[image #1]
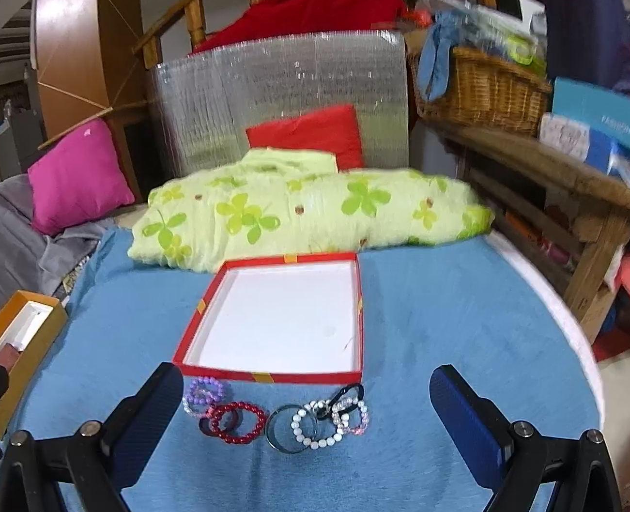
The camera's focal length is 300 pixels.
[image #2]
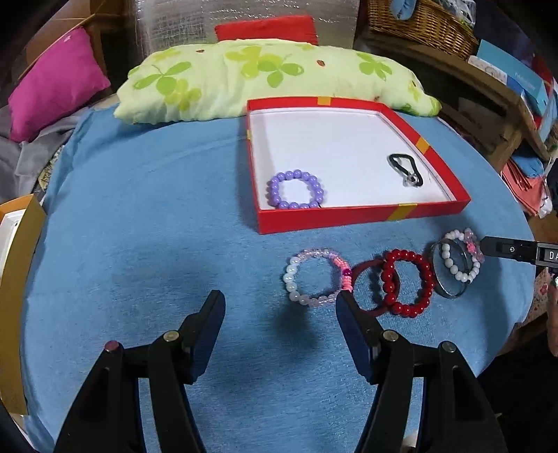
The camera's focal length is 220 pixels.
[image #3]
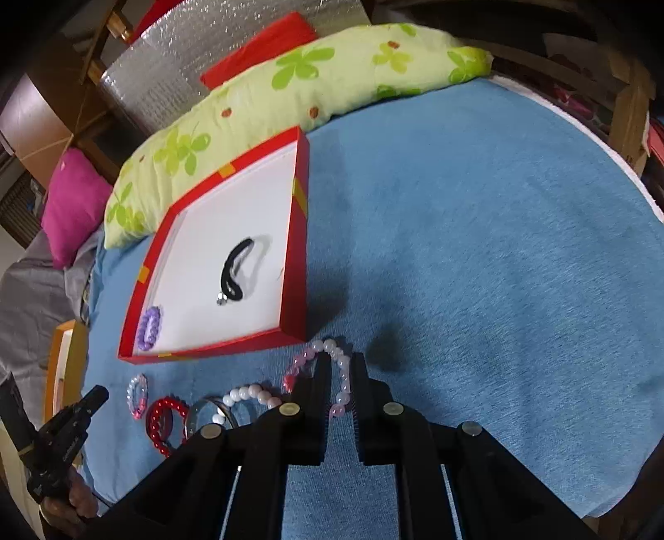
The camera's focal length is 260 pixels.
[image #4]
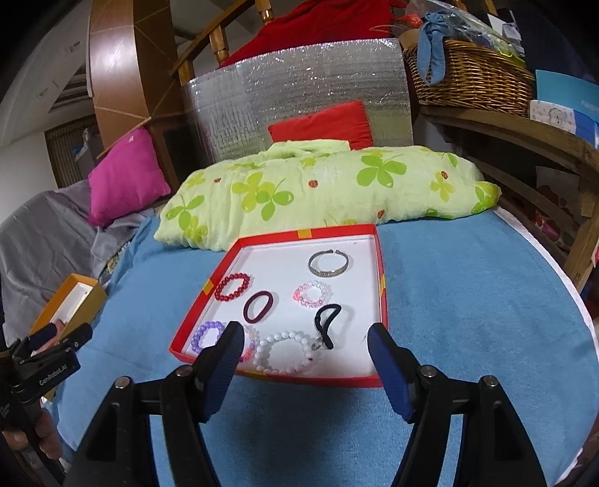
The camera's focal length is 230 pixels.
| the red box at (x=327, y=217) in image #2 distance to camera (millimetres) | 179 |
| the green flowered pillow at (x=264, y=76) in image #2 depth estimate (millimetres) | 316 |
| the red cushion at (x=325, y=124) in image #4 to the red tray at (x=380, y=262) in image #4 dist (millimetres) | 747 |
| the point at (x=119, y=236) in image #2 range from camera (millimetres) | 183 |
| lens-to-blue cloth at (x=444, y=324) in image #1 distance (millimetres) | 425 |
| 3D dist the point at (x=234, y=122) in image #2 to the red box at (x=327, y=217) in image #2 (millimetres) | 258 |
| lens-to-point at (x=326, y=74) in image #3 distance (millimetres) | 254 |
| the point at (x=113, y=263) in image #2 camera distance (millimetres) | 165 |
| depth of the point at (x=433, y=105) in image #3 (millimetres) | 256 |
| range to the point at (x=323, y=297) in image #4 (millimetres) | 306 |
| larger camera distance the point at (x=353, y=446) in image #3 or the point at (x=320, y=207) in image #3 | point at (x=320, y=207) in image #3 |
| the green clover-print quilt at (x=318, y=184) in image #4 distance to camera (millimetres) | 434 |
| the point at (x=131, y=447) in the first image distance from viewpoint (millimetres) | 61 |
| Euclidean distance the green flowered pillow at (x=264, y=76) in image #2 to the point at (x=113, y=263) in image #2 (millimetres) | 388 |
